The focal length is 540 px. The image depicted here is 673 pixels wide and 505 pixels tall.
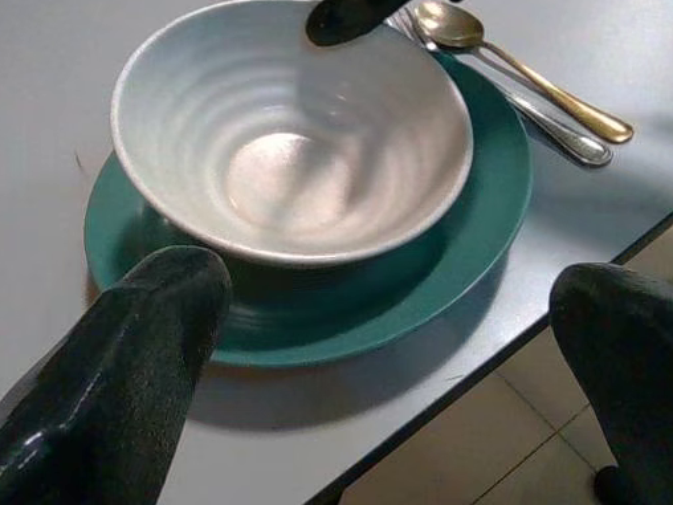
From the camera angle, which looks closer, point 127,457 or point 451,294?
point 127,457

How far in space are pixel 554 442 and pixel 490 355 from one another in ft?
2.407

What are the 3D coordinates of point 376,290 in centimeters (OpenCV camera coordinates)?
(1.8, 1.7, 23.9)

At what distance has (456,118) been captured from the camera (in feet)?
0.817

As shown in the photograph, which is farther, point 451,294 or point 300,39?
point 300,39

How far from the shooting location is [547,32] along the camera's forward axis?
1.176 ft

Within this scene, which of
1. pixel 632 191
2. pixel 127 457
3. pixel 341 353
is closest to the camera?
pixel 127 457

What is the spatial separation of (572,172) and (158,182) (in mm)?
207

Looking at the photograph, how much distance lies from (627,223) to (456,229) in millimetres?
86

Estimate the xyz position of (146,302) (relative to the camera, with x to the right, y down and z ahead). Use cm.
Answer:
(-2.5, 0.7, 7.1)

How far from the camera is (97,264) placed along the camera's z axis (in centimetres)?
24.8

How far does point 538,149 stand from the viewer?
29.3 cm

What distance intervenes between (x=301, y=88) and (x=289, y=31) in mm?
30

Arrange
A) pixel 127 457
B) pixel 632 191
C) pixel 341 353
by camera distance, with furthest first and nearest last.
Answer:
1. pixel 632 191
2. pixel 341 353
3. pixel 127 457

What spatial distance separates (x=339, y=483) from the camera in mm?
207

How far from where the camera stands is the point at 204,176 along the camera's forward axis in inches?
10.52

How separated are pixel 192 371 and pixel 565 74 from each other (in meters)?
0.320

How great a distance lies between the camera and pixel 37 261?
0.952 feet

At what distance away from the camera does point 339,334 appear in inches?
8.89

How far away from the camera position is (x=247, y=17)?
26.5cm

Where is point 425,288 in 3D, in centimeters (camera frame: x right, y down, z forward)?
(3.9, 1.6, 23.4)

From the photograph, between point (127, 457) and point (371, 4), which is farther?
point (371, 4)

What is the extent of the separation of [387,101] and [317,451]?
0.173 meters
